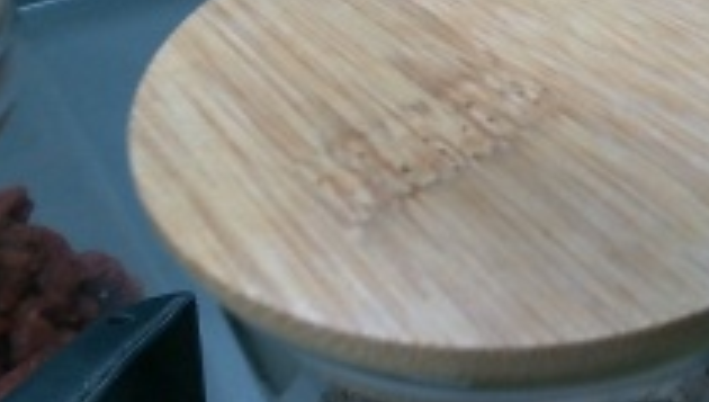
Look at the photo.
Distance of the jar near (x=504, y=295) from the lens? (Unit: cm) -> Its depth is about 4.9 centimetres.
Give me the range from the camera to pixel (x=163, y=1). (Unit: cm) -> Approximately 28.0 centimetres.
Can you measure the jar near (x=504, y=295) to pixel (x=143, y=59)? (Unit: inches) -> 8.9 inches
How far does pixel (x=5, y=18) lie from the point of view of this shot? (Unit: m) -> Close to 0.104 metres.
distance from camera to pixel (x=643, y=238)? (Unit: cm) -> Roughly 5.1 centimetres from the viewpoint.
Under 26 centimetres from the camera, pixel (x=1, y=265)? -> yes
